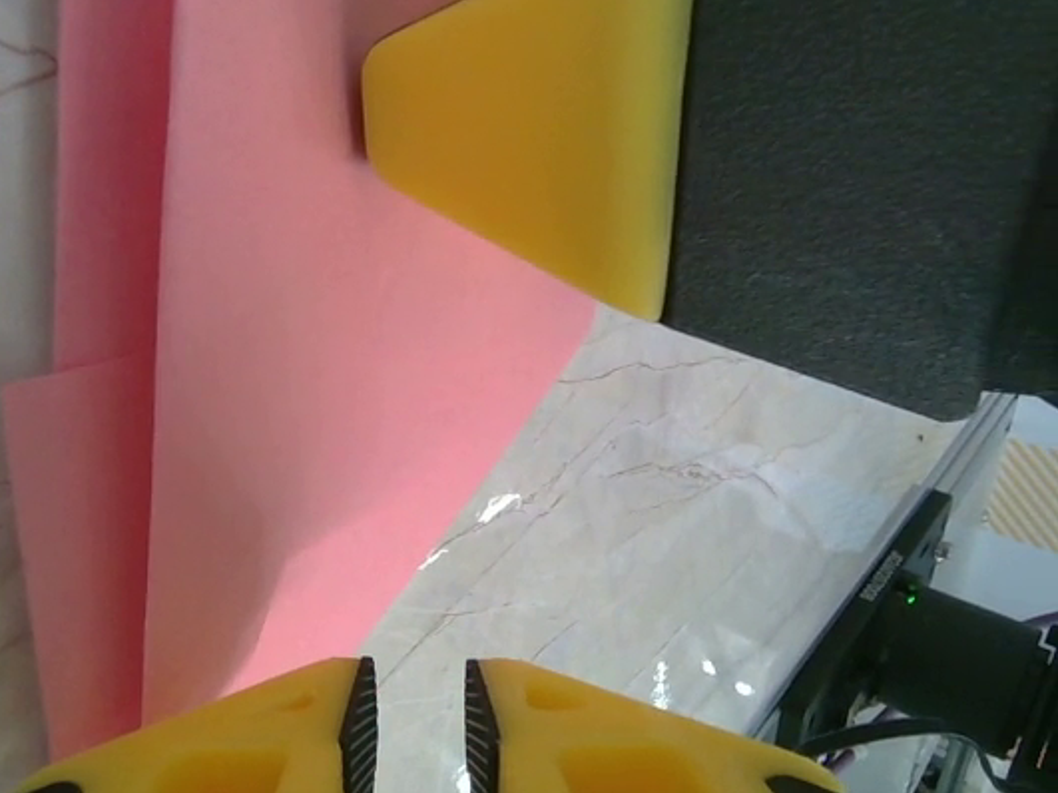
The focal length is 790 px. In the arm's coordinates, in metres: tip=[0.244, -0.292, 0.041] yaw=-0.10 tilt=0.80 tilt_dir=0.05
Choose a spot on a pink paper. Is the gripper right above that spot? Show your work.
Pink paper: at (359, 353)
Where the gripper would land: (292, 611)
Offset right in the image ≈ 0.013 m
Offset up in the image ≈ 0.035 m
Image right, in the arm's axes = (cos(yaw), sin(yaw)) = (cos(-0.10), sin(-0.10)) = (0.995, -0.100)
Image up, in the arm's axes = (-sin(yaw), cos(yaw)) = (0.100, 0.995)
Move = offset right * image right + offset up * image up = 0.013 * (0.995, -0.100) + 0.035 * (0.100, 0.995) = (0.016, 0.034) m
Target = tip + move = (0.244, -0.292) + (0.016, 0.034) = (0.260, -0.258) m
Length of the move = sqrt(0.016^2 + 0.034^2) = 0.038 m
Lined up (within 0.02 m)? 0.038 >= 0.02, so no
